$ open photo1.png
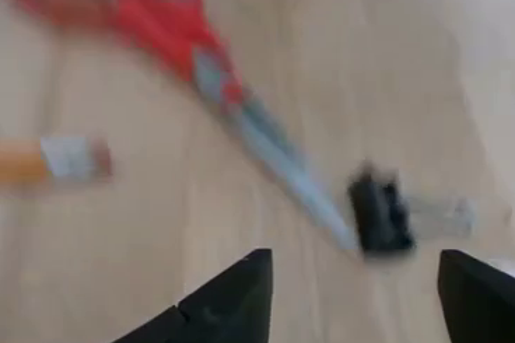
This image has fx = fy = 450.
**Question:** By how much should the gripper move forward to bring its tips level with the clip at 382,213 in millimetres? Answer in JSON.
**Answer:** {"estimate_mm": 63}

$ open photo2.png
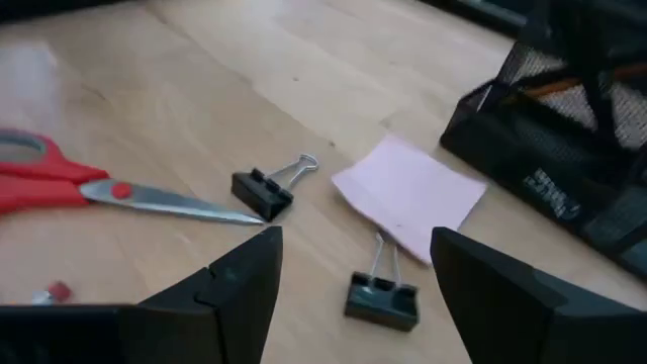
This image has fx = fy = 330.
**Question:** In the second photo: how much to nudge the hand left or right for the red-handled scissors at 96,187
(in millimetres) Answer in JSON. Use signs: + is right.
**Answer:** {"right_mm": -140}

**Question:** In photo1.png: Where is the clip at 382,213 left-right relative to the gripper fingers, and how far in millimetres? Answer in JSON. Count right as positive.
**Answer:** {"right_mm": 16}

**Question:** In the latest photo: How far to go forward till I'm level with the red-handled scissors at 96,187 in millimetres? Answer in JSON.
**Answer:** {"estimate_mm": 74}

